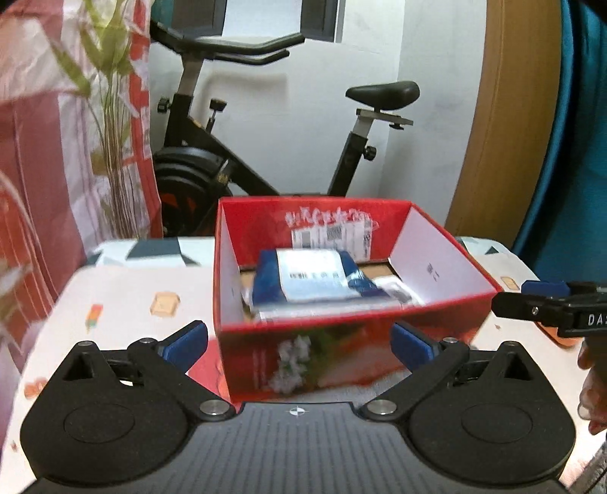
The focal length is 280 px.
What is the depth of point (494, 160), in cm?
60.6
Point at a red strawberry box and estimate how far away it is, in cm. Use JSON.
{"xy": [281, 357], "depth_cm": 22.5}
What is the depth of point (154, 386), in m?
0.064
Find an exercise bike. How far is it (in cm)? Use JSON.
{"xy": [194, 167], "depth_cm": 82.6}
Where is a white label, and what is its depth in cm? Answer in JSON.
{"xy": [348, 235], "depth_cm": 43.7}
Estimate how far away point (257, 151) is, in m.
1.105
